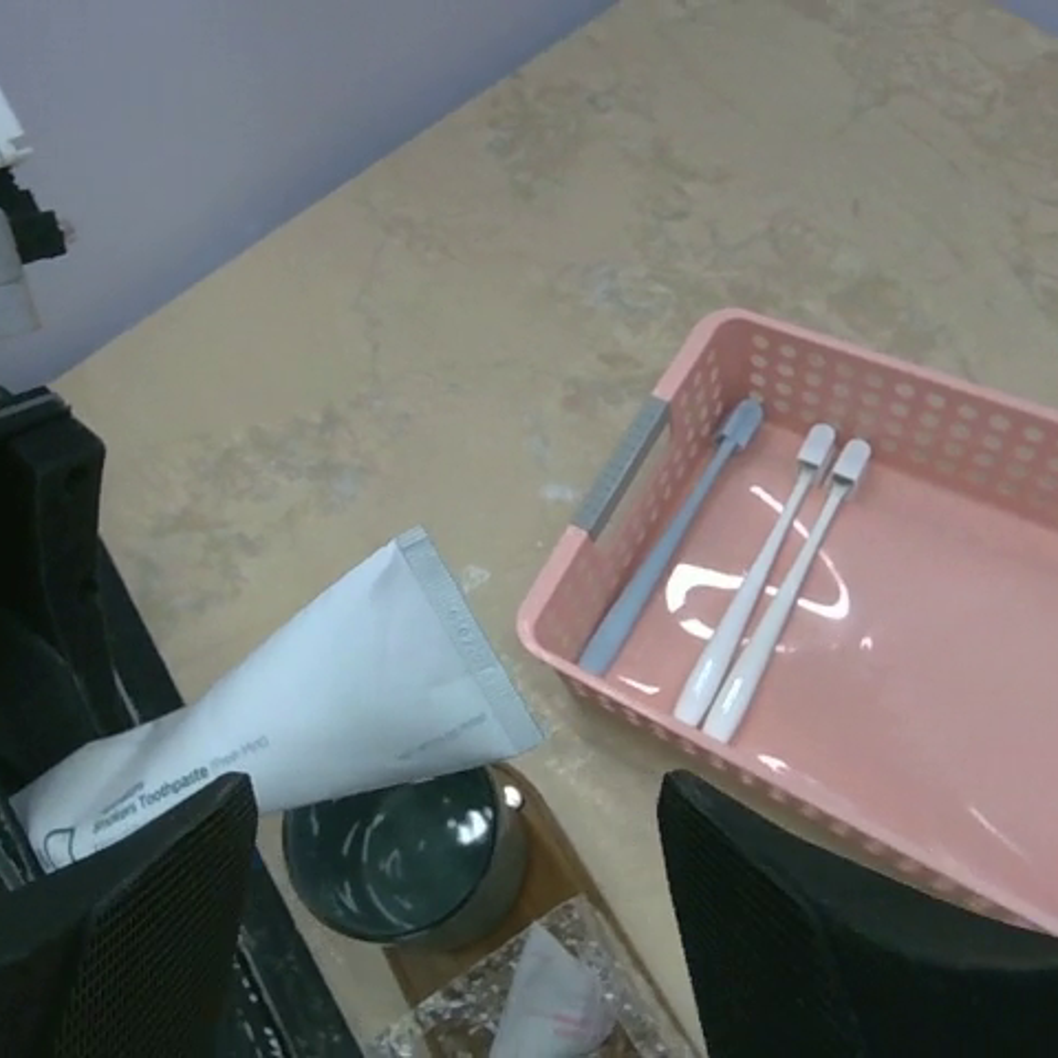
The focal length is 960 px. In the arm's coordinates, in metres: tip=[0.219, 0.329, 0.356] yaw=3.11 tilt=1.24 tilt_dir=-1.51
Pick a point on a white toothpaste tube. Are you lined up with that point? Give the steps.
White toothpaste tube: pixel (369, 704)
Going straight down, the gripper lands at: (624, 942)
Error right in the picture: about -0.026 m
Error up in the picture: about 0.024 m
Picture right, in the arm's axes = (cos(yaw), sin(yaw)) = (cos(3.11), sin(3.11)) = (-1.000, 0.032)
Picture up, in the arm's axes = (-sin(yaw), cos(yaw)) = (-0.032, -1.000)
Move = error right * picture right + error up * picture up = -0.026 * (-1.000, 0.032) + 0.024 * (-0.032, -1.000) = (0.025, -0.025) m
Target = tip + move = (0.219, 0.329) + (0.025, -0.025) = (0.244, 0.304) m
Length of the move = sqrt(0.025^2 + (-0.025)^2) = 0.035 m
Lined up (within 0.02 m)? 0.035 >= 0.02, so no
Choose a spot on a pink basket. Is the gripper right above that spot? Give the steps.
Pink basket: pixel (1050, 717)
Going straight down, the gripper lands at: (624, 942)
Error right in the picture: about 0.198 m
Error up in the picture: about 0.098 m
Picture right, in the arm's axes = (cos(yaw), sin(yaw)) = (cos(3.11), sin(3.11)) = (-1.000, 0.032)
Picture up, in the arm's axes = (-sin(yaw), cos(yaw)) = (-0.032, -1.000)
Move = error right * picture right + error up * picture up = 0.198 * (-1.000, 0.032) + 0.098 * (-0.032, -1.000) = (-0.201, -0.092) m
Target = tip + move = (0.219, 0.329) + (-0.201, -0.092) = (0.018, 0.237) m
Length of the move = sqrt((-0.201)^2 + (-0.092)^2) = 0.221 m
Lined up (within 0.02 m)? 0.221 >= 0.02, so no
